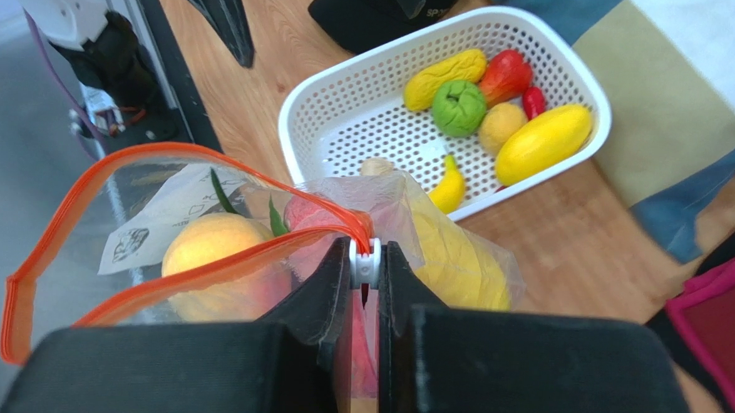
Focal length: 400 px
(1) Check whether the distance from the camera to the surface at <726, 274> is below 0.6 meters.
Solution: Yes.
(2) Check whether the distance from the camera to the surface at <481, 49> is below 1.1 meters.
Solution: Yes.
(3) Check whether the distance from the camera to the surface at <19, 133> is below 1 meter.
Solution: Yes.
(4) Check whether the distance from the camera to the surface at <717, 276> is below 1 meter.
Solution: Yes.
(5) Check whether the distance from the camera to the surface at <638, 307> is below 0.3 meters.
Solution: No.
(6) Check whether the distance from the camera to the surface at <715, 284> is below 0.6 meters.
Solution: Yes.
